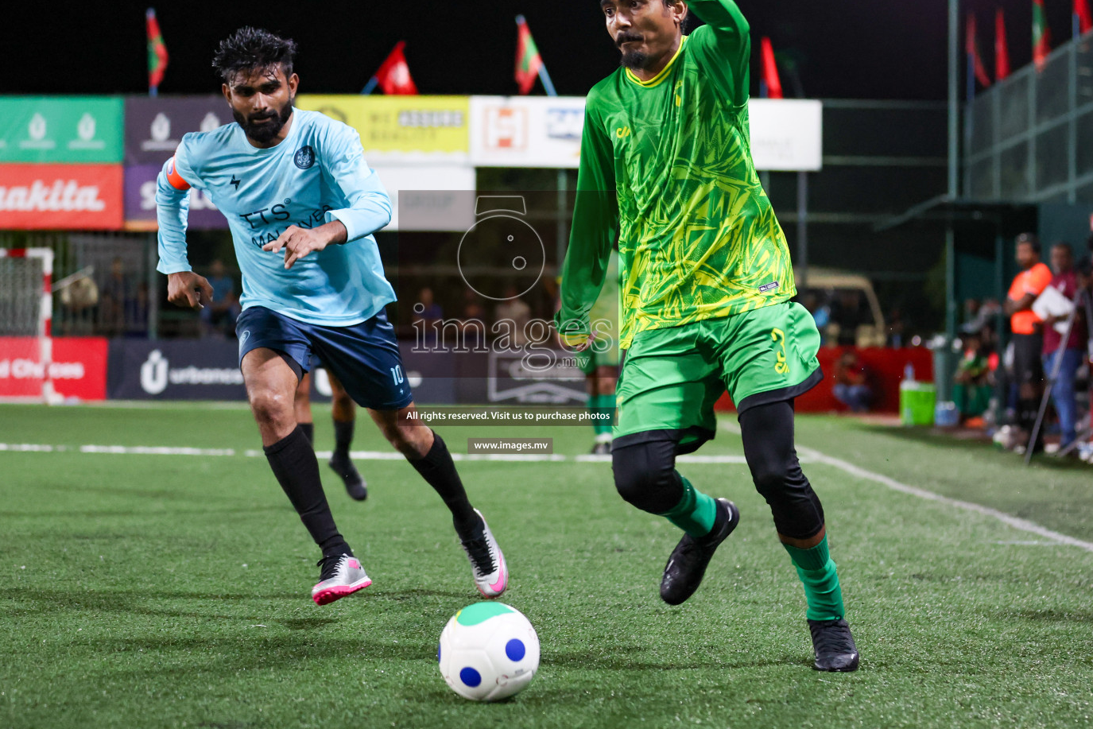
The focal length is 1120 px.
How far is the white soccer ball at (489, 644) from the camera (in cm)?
301.6
